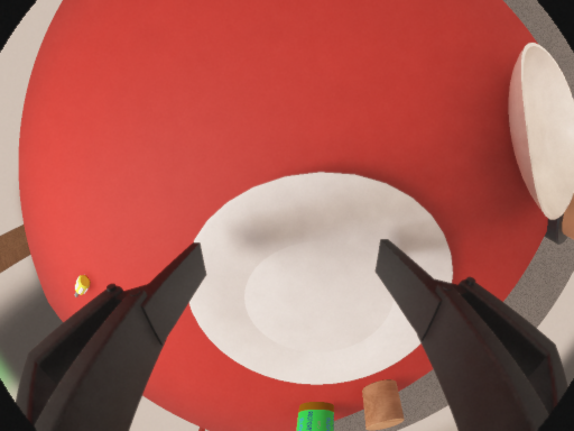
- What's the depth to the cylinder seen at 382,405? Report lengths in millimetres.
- 158 millimetres
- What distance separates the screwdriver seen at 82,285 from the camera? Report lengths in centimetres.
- 19.8 centimetres
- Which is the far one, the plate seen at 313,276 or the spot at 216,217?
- the plate seen at 313,276
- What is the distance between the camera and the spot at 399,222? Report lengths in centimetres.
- 11.8 centimetres
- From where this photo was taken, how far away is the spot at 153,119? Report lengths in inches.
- 5.2 inches
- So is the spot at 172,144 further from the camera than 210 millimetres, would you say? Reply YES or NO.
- NO
